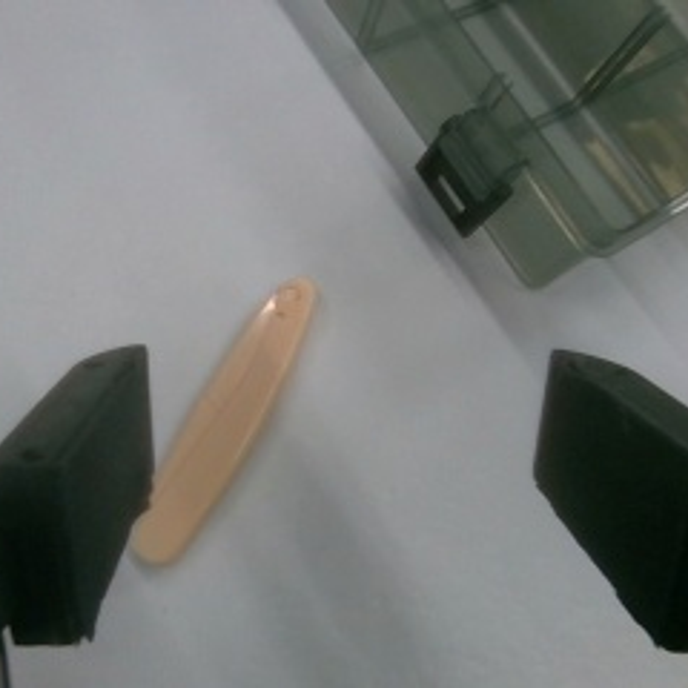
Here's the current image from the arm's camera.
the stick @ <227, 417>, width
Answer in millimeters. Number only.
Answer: 18
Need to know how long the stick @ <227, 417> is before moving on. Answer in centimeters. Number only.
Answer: 8.5
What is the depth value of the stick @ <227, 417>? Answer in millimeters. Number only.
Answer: 160
